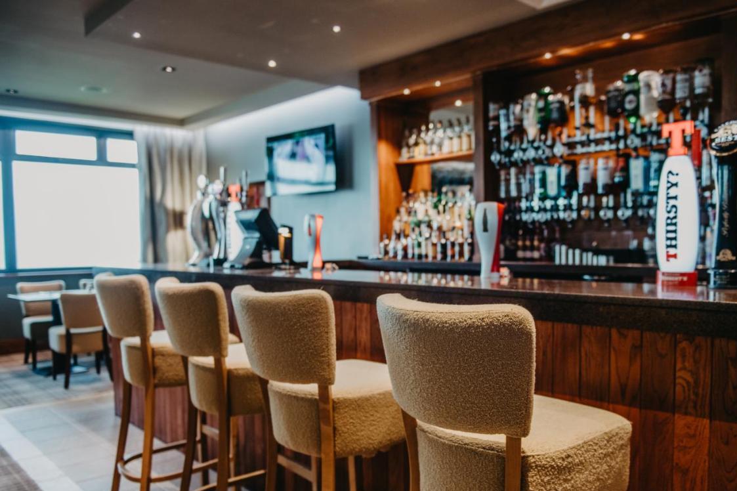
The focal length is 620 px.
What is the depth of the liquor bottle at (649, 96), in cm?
384.0
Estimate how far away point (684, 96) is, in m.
3.74
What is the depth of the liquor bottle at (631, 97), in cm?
392.2
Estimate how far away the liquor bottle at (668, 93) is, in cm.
376.6
